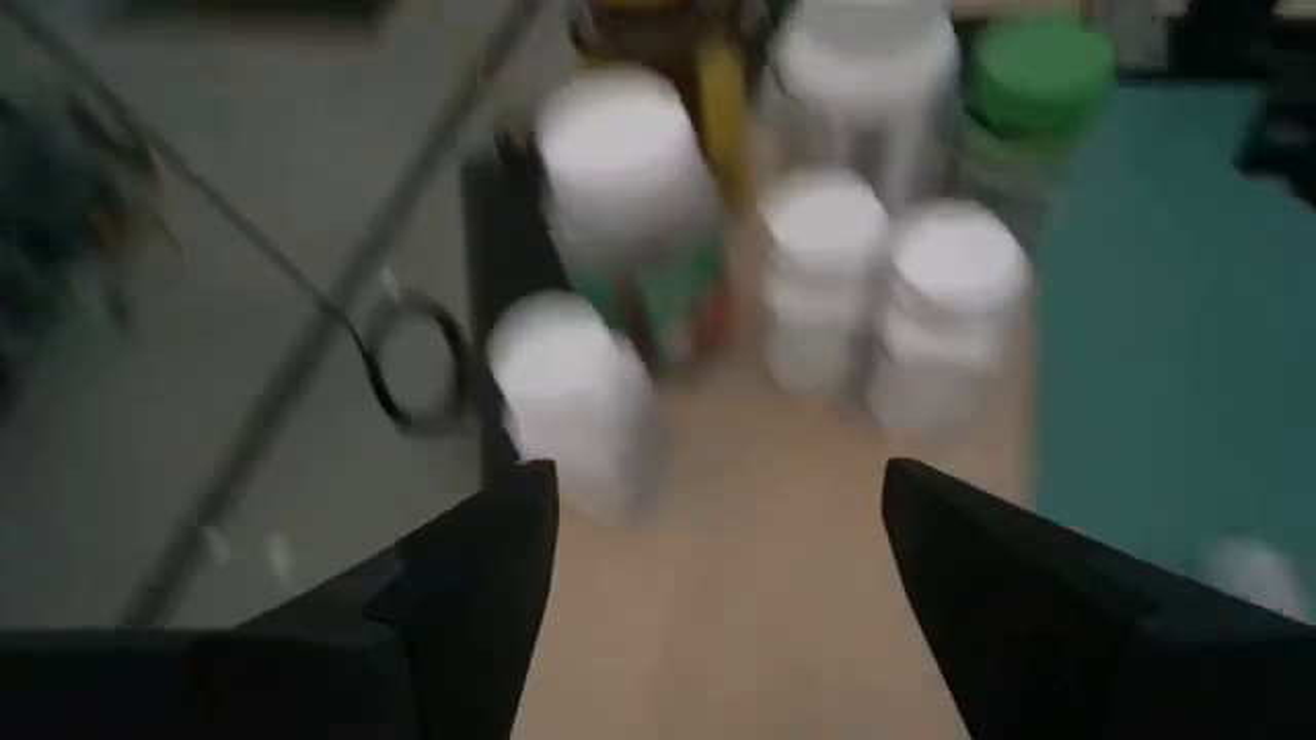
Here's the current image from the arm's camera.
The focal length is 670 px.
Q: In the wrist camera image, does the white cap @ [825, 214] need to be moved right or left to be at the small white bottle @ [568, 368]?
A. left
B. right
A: A.
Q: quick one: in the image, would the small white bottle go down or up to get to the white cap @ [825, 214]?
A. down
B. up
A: B.
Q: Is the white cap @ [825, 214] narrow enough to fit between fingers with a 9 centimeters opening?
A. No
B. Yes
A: B.
